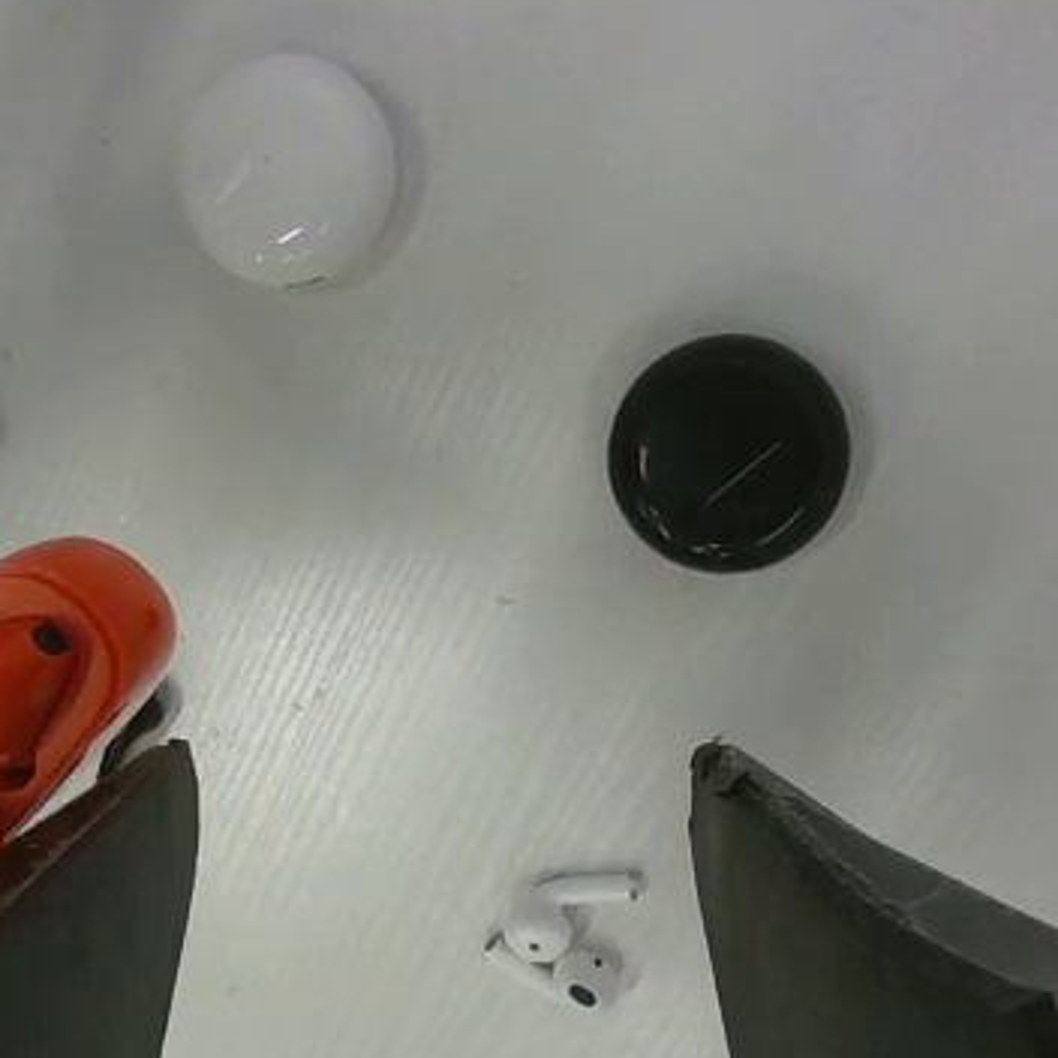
Q1. Jaw opening for the round white case located at column 287, row 172? Reply in plain English.
A1. Something like 5.0 cm.

Q2. I'd like the distance from the camera to the round white case located at column 287, row 172. Reply in plain English.
A2. The depth is 25.3 cm.

Q3. need width of the round black case located at column 728, row 449
Reply in plain English.
A3. Best guess: 4.8 cm.

